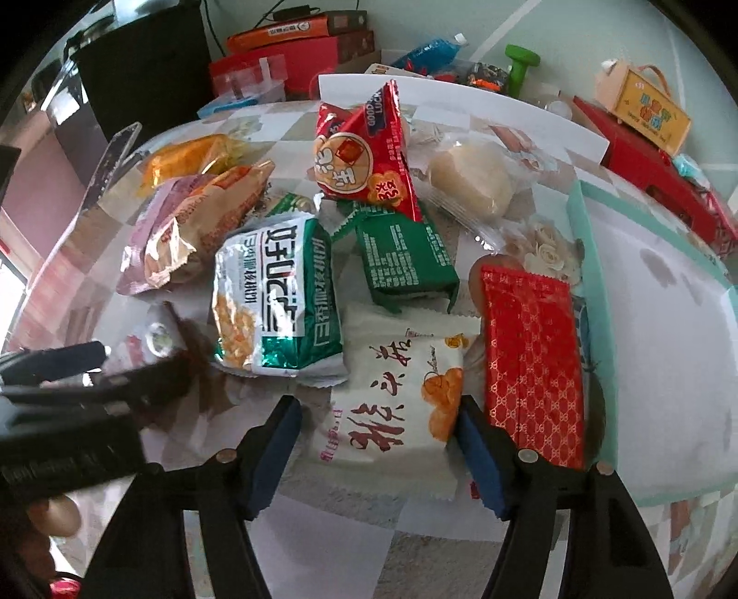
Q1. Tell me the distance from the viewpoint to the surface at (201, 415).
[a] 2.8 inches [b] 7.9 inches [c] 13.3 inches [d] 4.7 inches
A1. d

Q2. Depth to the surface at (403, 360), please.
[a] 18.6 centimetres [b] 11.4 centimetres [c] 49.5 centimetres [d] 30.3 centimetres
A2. b

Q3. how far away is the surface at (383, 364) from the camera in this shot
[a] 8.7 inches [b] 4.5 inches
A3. b

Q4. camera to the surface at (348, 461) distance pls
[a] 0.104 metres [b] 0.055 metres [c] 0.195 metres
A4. a

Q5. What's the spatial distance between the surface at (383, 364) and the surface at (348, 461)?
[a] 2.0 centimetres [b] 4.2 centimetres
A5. b

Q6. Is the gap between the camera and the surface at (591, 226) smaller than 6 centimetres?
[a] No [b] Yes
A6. a

